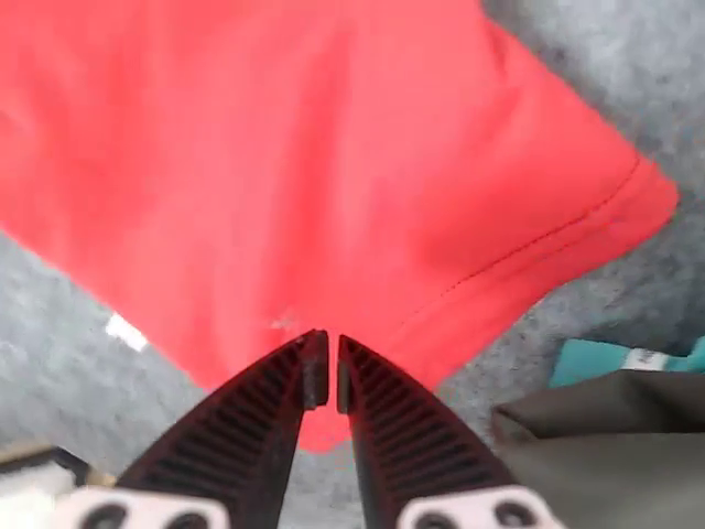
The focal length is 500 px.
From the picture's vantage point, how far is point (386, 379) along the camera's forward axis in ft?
0.369

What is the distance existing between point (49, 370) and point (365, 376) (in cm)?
15.6

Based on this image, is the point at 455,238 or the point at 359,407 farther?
the point at 455,238

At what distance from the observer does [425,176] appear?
0.152 meters

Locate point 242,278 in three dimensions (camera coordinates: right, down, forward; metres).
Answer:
(-0.042, 0.005, 0.174)

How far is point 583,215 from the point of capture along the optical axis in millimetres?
152

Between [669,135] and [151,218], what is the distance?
16.4 centimetres

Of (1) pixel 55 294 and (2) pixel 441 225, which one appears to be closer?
(2) pixel 441 225

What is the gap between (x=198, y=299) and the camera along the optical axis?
0.182 metres

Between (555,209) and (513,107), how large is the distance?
0.034m

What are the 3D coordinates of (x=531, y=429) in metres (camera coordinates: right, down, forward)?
(0.048, 0.047, 0.143)

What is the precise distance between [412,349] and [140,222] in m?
0.103

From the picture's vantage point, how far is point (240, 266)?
17.2 cm

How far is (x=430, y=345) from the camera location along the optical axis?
0.574 feet

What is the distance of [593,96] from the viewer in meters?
0.142

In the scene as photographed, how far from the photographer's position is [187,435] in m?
0.089
